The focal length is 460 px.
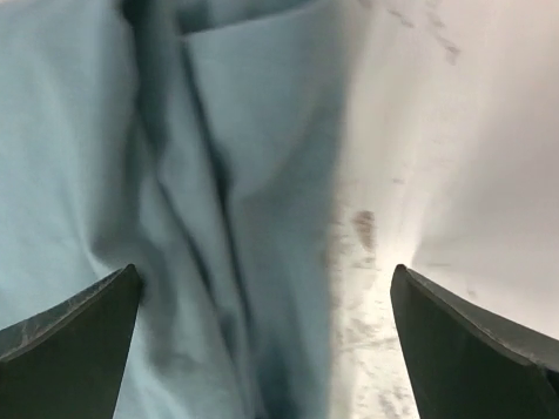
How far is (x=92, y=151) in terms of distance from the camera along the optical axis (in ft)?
0.446

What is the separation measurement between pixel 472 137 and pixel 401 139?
0.021 m

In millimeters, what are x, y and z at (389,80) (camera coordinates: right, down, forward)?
(34, -40, 144)

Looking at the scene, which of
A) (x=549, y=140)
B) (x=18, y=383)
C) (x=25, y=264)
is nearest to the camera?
(x=18, y=383)

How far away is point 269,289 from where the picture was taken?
6.57 inches

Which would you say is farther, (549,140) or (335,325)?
(335,325)

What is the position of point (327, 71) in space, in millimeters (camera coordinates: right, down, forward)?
(14, -42, 140)

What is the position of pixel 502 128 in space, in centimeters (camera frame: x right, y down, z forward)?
(6.6, -2.4, 13.7)

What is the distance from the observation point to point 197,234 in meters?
0.151

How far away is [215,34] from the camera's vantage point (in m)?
0.135

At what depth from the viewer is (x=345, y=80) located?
149 mm

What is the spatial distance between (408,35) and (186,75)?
68mm

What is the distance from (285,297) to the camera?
0.169 metres

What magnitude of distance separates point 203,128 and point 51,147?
0.054m

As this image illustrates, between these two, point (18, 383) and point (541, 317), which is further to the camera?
point (541, 317)

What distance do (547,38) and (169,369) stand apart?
151 millimetres

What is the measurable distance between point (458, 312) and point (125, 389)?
11.8 cm

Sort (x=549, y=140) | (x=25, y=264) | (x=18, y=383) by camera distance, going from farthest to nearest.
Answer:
1. (x=25, y=264)
2. (x=549, y=140)
3. (x=18, y=383)

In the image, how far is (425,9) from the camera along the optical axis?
0.441ft

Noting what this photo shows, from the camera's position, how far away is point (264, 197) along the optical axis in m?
0.152

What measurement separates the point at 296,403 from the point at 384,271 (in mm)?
69

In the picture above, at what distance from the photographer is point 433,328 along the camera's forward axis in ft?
0.371

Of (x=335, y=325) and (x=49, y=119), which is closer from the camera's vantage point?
(x=49, y=119)
